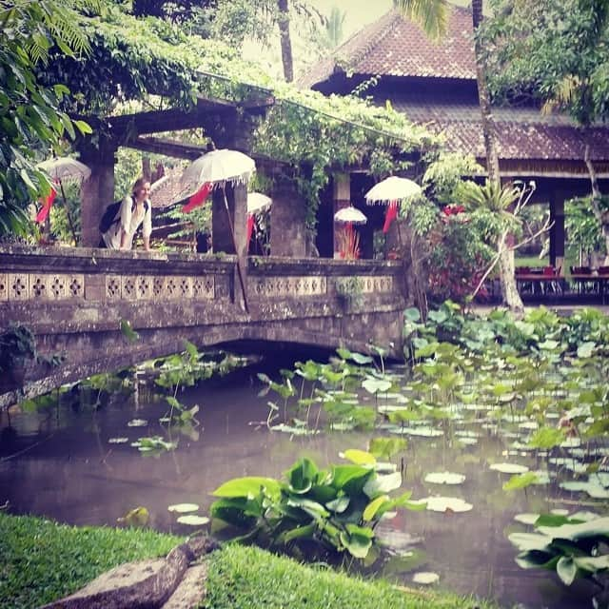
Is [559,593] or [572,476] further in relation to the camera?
[572,476]

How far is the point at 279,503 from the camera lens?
4969mm

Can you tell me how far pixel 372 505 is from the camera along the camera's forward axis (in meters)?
4.73

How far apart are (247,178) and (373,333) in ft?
13.9

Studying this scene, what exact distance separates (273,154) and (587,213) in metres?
13.9

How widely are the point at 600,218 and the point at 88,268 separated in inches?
421

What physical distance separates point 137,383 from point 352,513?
847 cm

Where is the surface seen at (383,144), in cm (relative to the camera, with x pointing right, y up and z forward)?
(139, 281, 1378)

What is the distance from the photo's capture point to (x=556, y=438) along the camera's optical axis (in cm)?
591

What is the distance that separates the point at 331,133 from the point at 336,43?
17.9 metres

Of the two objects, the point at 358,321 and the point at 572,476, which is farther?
the point at 358,321

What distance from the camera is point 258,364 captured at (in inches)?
567

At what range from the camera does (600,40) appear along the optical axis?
512 inches

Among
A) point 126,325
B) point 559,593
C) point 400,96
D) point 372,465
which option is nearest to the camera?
point 559,593

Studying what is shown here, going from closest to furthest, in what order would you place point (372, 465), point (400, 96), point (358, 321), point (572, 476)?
point (372, 465) → point (572, 476) → point (358, 321) → point (400, 96)

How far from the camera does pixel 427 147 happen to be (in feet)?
46.7

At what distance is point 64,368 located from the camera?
773cm

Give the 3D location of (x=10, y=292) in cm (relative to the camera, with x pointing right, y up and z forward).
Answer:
(-269, 11, 720)

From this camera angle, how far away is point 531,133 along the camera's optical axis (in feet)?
58.9

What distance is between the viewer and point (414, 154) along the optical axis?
47.6 ft

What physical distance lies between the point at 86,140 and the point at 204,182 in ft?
10.1

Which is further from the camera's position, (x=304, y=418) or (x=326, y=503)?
(x=304, y=418)

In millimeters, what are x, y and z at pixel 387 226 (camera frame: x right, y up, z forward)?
(1572, 1464, 14859)
